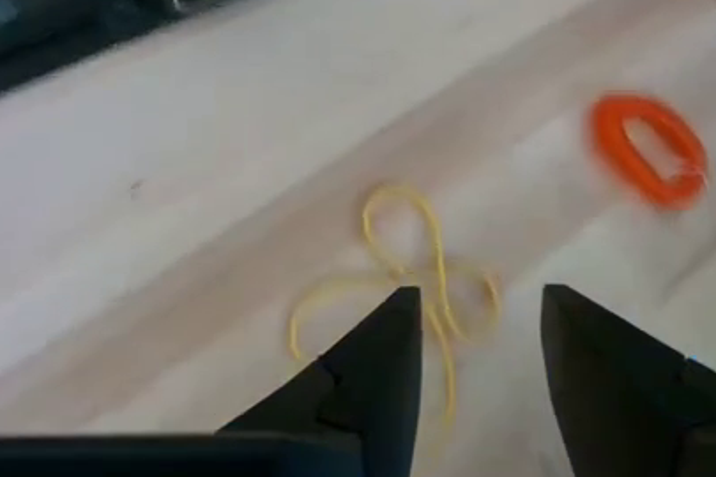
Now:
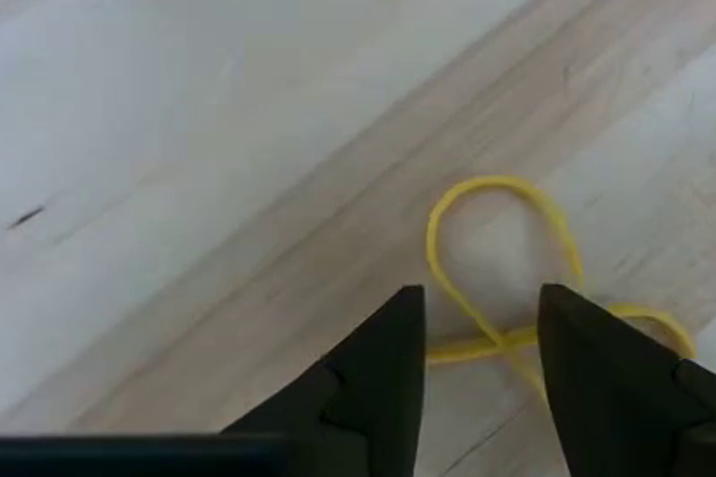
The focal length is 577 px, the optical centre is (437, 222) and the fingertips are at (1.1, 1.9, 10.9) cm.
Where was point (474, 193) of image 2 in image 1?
[389, 198]
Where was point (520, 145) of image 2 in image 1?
[421, 175]
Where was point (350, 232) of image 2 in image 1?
[320, 214]
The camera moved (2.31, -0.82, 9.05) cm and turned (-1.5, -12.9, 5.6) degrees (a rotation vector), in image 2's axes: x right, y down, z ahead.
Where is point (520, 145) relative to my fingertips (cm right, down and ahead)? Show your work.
Match in image 1: (421, 175)
Lens distortion: small
Corrected for the turn = (421, 175) rotated by (1.5, 12.9, -5.6) degrees = (547, 154)
Shift in x = 547 - 520 = 27 px
Pixels from centre = 547 - 437 = 110 px
Depth = (focal length * move right - pixels from centre * move ahead) / shift = (577 * 2.31 - 110 * 9.05) / 27 = (1332.87 - 995.5) / 27 = 337.37 / 27 = 12.5 cm
Right of the camera = (x - centre x) * depth / focal length = (520 - 437) * 12.5 / 577 = 1.8 cm
Down from the camera = (y - centre y) * depth / focal length = (145 - 222) * 12.5 / 577 = -1.7 cm
Offset = (right, down, depth) - fingertips = (1.8, -1.7, 12.5) - (1.1, 1.9, 10.9) = (0.7, -3.6, 1.6) cm
Between the fingers? no
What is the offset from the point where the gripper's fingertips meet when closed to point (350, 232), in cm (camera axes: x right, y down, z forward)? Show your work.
Match in image 1: (320, 214)
Lens distortion: small
Corrected for the turn = (320, 214) rotated by (1.5, 12.9, -5.6) degrees = (450, 204)
Shift in x = 450 - 350 = 100 px
Pixels from centre = 450 - 437 = 13 px
Depth = (focal length * move right - pixels from centre * move ahead) / shift = (577 * 2.31 - 13 * 9.05) / 100 = (1332.87 - 117.65) / 100 = 1215.22 / 100 = 12.2 cm
Right of the camera = (x - centre x) * depth / focal length = (350 - 437) * 12.2 / 577 = -1.8 cm
Down from the camera = (y - centre y) * depth / focal length = (232 - 222) * 12.2 / 577 = 0.2 cm
Offset = (right, down, depth) - fingertips = (-1.8, 0.2, 12.2) - (1.1, 1.9, 10.9) = (-2.9, -1.7, 1.3) cm
Between the fingers? no
